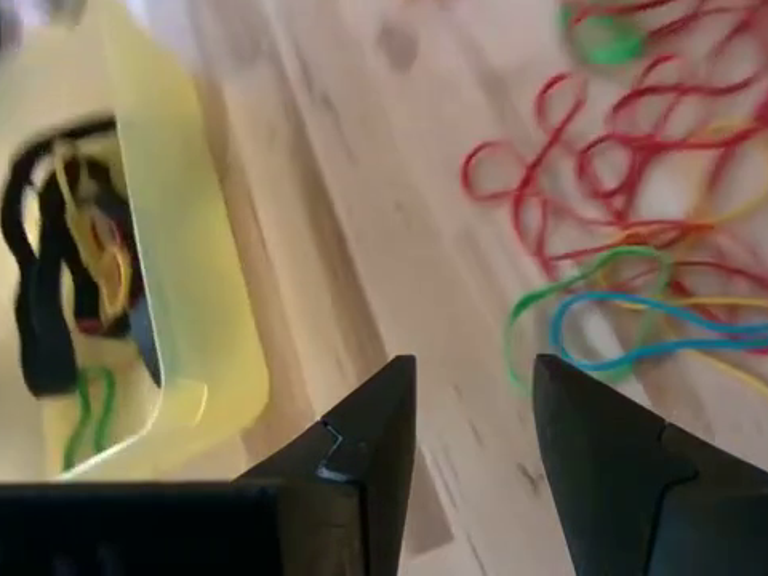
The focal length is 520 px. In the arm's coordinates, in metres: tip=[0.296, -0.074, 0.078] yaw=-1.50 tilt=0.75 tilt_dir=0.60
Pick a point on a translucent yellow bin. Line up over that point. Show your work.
Translucent yellow bin: pixel (87, 71)
Spot straight below the gripper: (572, 406)
Gap right in the picture ~ -0.265 m
Gap up in the picture ~ 0.202 m
Picture right, in the arm's axes = (cos(yaw), sin(yaw)) = (cos(-1.50), sin(-1.50)) = (0.071, -0.997)
Picture up, in the arm's axes = (-sin(yaw), cos(yaw)) = (0.997, 0.071)
Move = gap right * picture right + gap up * picture up = -0.265 * (0.071, -0.997) + 0.202 * (0.997, 0.071) = (0.183, 0.279) m
Target = tip + move = (0.296, -0.074) + (0.183, 0.279) = (0.479, 0.205) m
Length of the move = sqrt(0.183**2 + 0.279**2) = 0.334 m
Lined up to begin with (within 0.02 m)? 0.334 >= 0.02, so no
